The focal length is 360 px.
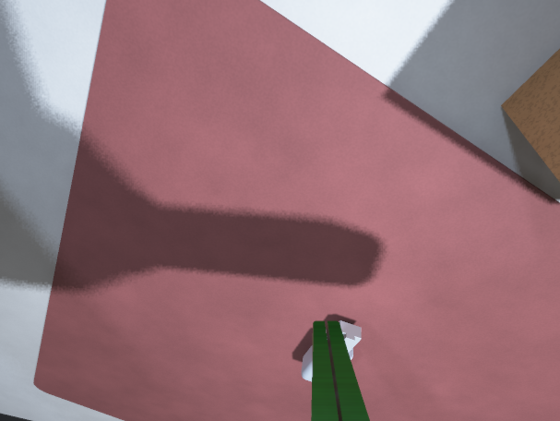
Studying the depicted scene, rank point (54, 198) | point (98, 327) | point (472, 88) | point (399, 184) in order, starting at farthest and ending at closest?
point (98, 327), point (54, 198), point (399, 184), point (472, 88)

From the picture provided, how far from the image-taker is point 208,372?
9.66 inches

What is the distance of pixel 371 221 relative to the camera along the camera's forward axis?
0.141 metres

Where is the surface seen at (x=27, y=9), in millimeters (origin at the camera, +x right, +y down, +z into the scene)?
(-78, -62, 113)

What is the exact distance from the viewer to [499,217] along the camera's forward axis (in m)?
0.131

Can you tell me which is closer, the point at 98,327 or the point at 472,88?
the point at 472,88

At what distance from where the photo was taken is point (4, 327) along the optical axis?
0.254 metres

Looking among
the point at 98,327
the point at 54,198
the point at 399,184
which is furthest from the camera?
the point at 98,327

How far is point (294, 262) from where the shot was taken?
163mm

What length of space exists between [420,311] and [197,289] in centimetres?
11.1

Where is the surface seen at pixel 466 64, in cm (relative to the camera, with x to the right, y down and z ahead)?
(5.3, -4.2, 10.2)

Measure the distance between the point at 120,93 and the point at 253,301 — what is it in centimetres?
11.5

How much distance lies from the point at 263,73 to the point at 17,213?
14.3cm

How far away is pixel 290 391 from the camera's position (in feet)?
0.803

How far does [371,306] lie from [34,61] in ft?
0.551

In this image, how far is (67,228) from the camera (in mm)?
174

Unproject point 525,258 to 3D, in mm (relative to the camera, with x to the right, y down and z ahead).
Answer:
(97, 19, 141)

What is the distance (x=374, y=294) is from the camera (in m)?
0.169

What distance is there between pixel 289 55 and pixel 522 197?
0.305ft

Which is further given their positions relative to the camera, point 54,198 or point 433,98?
point 54,198

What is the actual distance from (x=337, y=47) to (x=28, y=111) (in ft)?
0.380

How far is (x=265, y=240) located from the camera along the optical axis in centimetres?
15.8

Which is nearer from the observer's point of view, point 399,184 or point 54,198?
point 399,184
